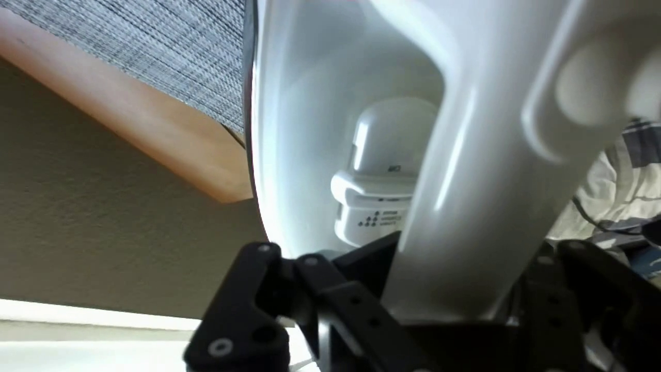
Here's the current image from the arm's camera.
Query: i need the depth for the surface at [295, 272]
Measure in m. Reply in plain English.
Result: The estimated depth of the surface at [295, 272] from the camera is 0.121 meters.
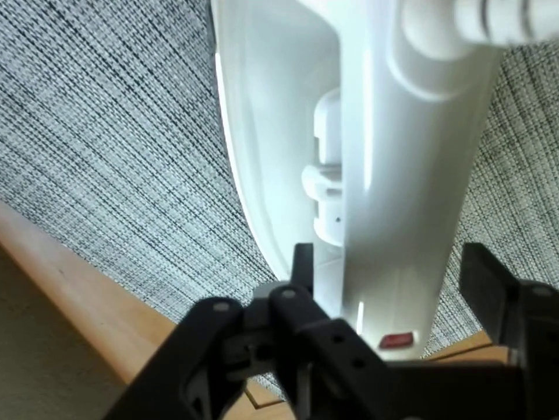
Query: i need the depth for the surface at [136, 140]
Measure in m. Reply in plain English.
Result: The estimated depth of the surface at [136, 140] from the camera is 0.229 meters.
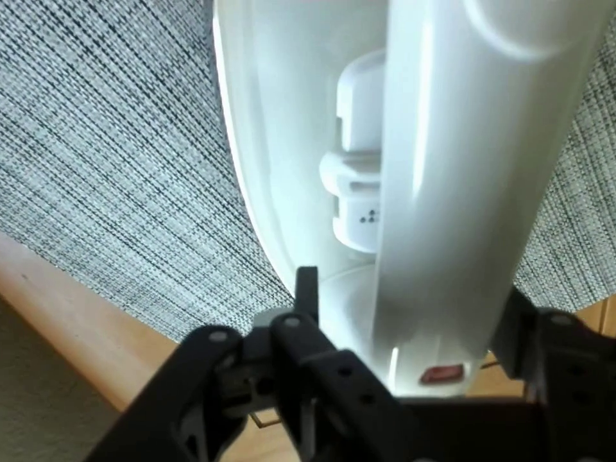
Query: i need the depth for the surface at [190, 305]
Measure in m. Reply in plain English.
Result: The estimated depth of the surface at [190, 305] from the camera is 0.274 meters.
